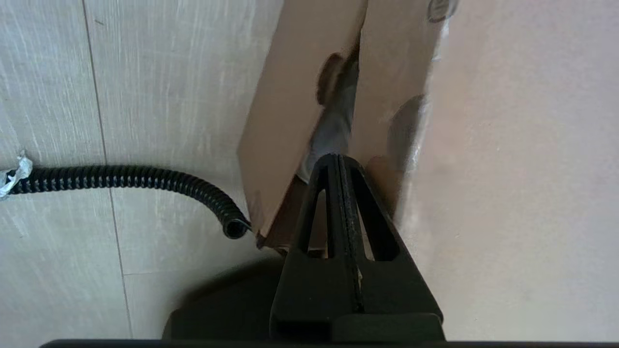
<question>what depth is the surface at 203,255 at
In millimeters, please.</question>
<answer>472 millimeters</answer>
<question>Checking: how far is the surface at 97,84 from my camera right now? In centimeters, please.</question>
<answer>26.0 centimeters</answer>
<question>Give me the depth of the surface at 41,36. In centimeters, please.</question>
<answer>22.6 centimeters</answer>
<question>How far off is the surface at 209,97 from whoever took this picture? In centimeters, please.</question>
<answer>29.9 centimeters</answer>
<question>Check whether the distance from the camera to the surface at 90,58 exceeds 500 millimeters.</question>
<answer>no</answer>
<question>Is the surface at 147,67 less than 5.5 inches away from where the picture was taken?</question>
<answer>no</answer>
